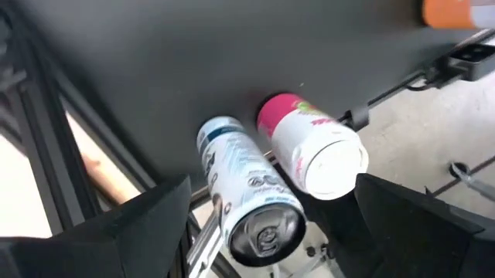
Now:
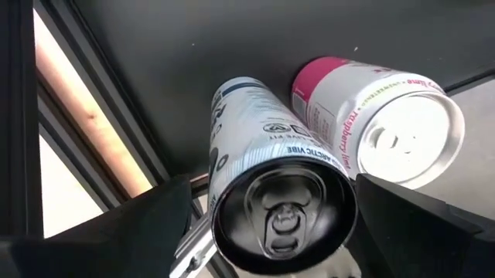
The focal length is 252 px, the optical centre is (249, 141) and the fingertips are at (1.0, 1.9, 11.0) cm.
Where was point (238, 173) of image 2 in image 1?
[240, 217]
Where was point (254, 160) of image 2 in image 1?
[248, 208]
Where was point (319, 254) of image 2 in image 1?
[288, 250]
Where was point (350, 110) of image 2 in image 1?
[299, 154]
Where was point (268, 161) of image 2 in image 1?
[255, 208]
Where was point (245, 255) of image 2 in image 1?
[247, 257]
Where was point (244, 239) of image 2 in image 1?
[245, 248]
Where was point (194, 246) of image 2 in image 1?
[202, 252]
